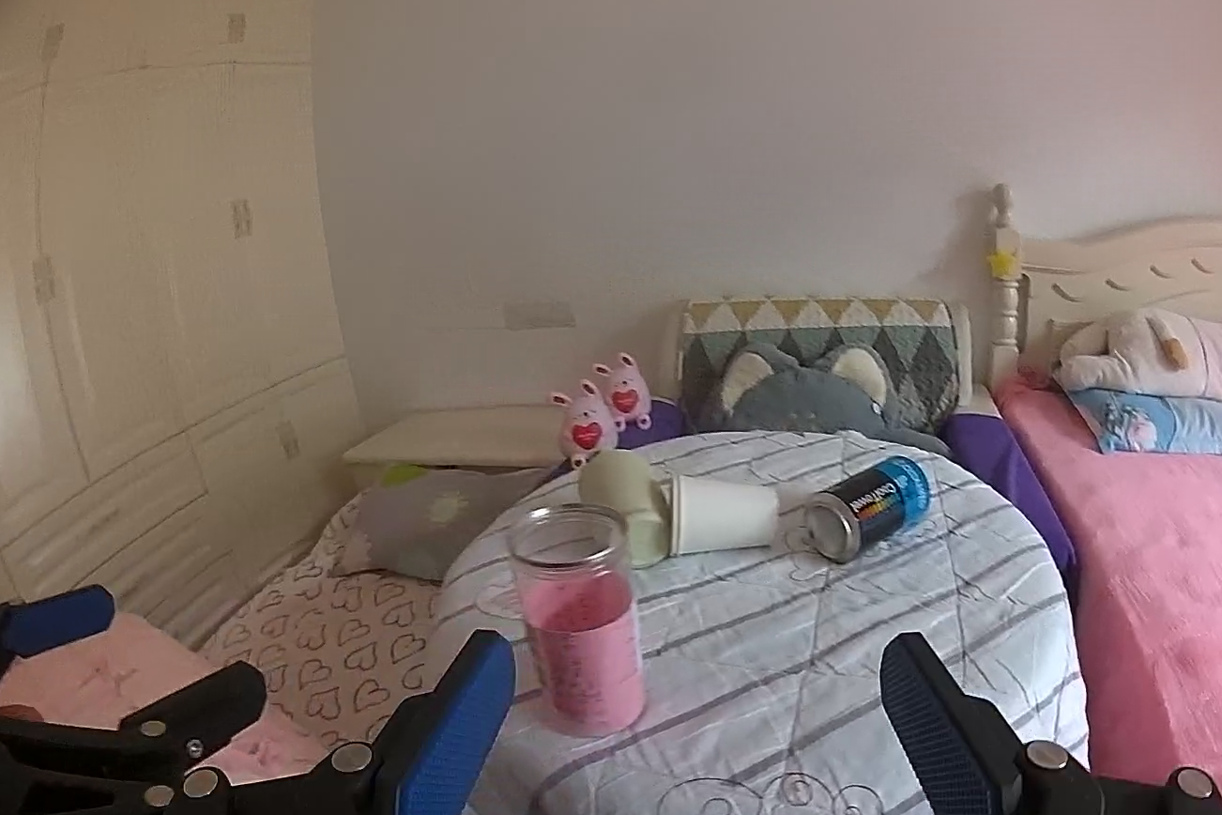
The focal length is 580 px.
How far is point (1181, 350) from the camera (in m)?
0.934
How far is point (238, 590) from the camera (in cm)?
152.5
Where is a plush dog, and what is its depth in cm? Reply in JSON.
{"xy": [1167, 353], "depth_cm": 94.7}
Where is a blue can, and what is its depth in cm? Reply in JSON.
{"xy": [870, 505], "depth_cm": 46.6}
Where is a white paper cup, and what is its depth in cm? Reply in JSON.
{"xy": [713, 514], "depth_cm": 49.0}
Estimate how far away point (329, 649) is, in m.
1.053
